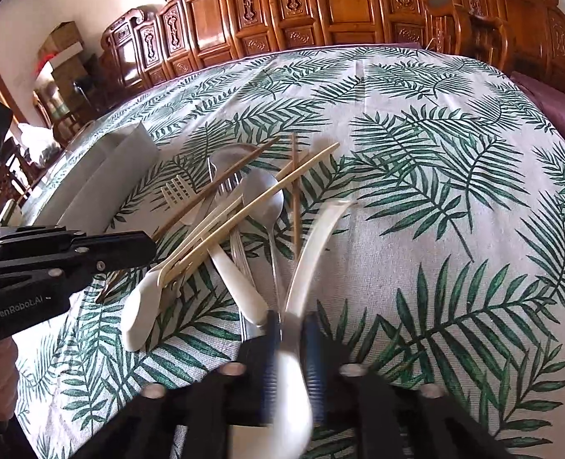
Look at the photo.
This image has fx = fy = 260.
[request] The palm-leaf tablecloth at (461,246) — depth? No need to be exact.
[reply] 13 cm
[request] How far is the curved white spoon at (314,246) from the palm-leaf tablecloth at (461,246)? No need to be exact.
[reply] 9 cm
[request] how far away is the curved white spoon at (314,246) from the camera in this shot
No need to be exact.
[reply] 14 cm
